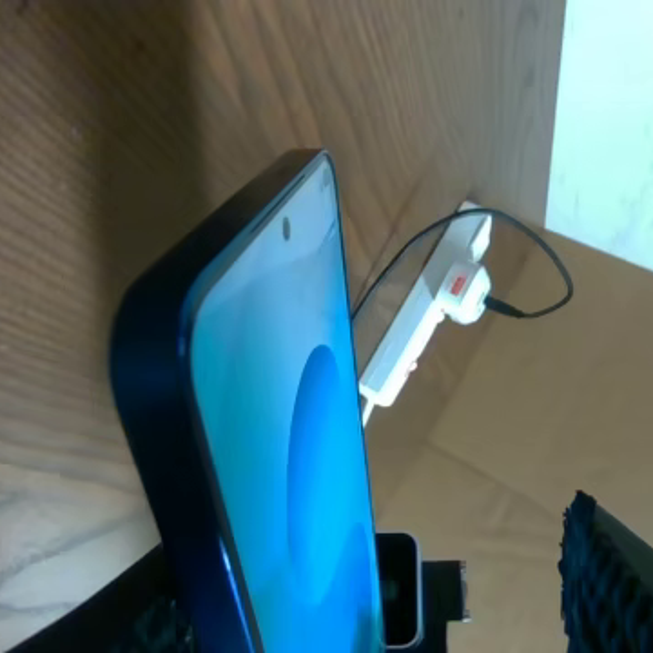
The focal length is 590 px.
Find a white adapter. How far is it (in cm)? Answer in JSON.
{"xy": [450, 289], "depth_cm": 52.8}
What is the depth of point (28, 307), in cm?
19.8
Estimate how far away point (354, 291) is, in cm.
43.5
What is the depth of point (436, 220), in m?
0.525
